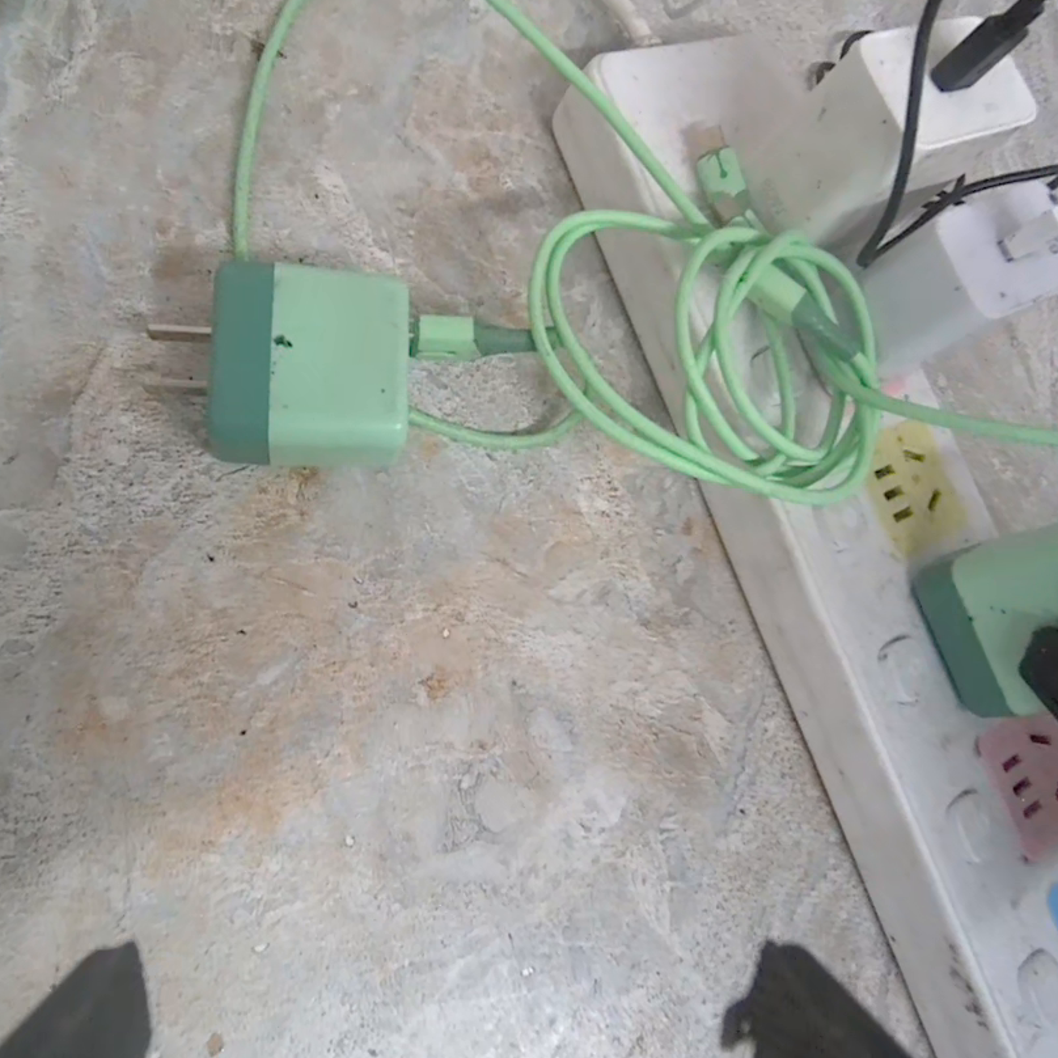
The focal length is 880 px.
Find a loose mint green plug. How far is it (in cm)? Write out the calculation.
Position in the image: (309, 365)
Opposite edges: (208, 359), (408, 374)
Apparent span = √((408 − 208)² + (374 − 359)²) = 201 px
Physical span ≈ 4.4 cm
Distance = focal length × physical span / apparent span = 880 × 4.4 / 201 = 19.3 cm
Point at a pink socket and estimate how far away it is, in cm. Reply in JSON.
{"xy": [1029, 787], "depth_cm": 26.1}
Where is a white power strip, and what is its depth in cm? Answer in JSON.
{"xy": [839, 686], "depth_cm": 24.8}
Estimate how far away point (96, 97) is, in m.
0.225
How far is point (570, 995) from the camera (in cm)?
21.2
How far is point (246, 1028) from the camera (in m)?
0.185
